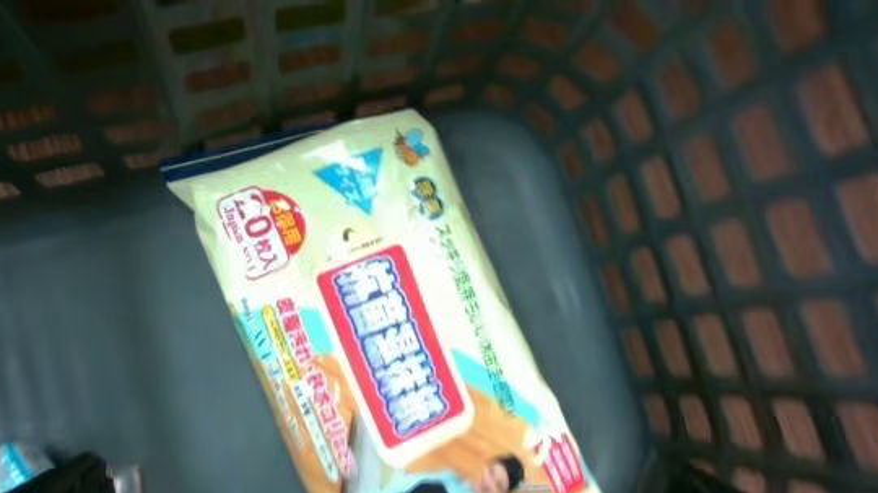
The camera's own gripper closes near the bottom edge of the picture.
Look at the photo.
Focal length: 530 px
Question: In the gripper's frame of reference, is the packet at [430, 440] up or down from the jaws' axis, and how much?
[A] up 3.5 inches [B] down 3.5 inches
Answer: [B]

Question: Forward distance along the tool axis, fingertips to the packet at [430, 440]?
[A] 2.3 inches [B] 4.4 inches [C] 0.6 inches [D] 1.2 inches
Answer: [B]

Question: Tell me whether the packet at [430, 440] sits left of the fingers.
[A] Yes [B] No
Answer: [B]

